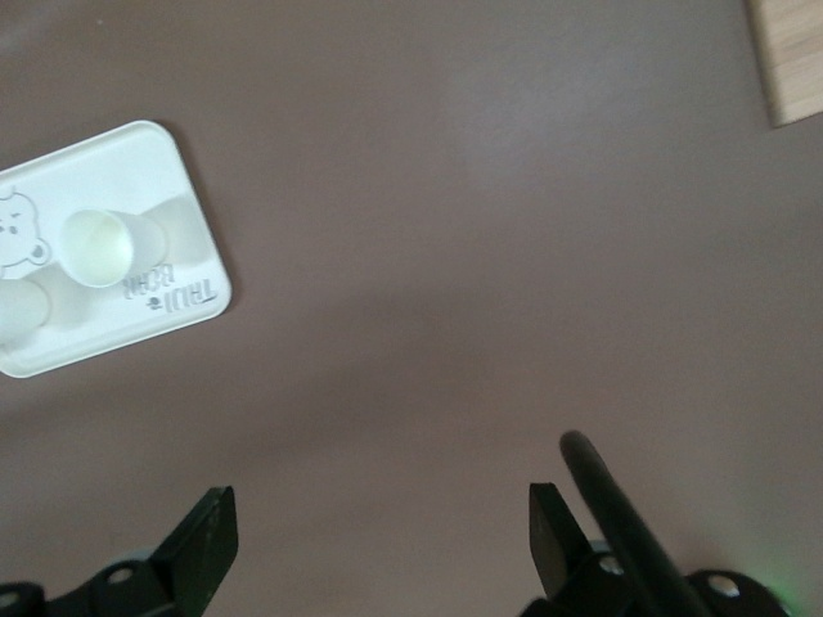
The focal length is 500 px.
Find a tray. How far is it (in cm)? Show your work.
Pixel: (126, 170)
Edges: (57, 152), (121, 346)
Span in pixels = sqrt((121 - 57)**2 + (346 - 152)**2) = 204 px
Real span ~ 22.1 cm
Distance = focal length * real span / span in pixels = 500 * 22.1 / 204 = 54.2 cm
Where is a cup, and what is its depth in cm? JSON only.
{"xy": [107, 247], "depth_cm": 51.8}
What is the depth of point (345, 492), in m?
0.601
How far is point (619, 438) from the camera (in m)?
0.566
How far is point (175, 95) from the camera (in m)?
0.518
